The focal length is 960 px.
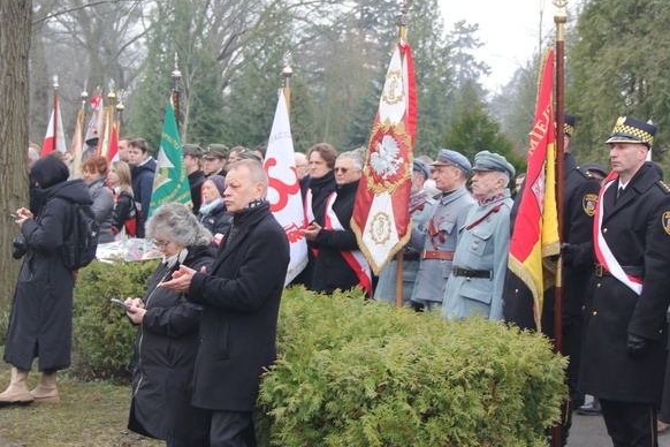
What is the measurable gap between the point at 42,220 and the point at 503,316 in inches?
144

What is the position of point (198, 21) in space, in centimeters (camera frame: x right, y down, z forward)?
(-474, -703, 3325)

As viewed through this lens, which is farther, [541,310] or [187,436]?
[541,310]

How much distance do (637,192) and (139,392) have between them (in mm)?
3165

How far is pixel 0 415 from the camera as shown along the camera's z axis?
7598 millimetres

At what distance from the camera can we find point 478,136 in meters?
18.1

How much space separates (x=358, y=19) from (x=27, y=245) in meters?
39.1

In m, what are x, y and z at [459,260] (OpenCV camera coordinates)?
(0.87, 0.26, 6.71)

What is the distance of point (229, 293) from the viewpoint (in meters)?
4.78

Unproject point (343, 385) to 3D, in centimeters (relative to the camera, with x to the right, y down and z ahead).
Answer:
(4, 75, 444)

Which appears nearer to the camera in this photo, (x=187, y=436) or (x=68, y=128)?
(x=187, y=436)

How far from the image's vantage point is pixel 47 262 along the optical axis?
25.1 feet

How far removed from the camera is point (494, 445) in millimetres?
4635

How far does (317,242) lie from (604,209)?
2.83m

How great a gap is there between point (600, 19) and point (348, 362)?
2099 centimetres

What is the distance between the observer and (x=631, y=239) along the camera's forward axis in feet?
19.0

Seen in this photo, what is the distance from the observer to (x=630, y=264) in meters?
5.80

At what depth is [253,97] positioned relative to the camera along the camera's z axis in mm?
32556

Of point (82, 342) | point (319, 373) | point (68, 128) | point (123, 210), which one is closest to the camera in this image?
point (319, 373)

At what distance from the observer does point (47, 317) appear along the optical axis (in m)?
7.69

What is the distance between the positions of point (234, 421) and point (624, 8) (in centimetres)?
2082

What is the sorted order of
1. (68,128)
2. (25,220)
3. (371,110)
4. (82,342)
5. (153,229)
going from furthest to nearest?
(68,128) → (371,110) → (82,342) → (25,220) → (153,229)

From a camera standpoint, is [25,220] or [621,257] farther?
[25,220]
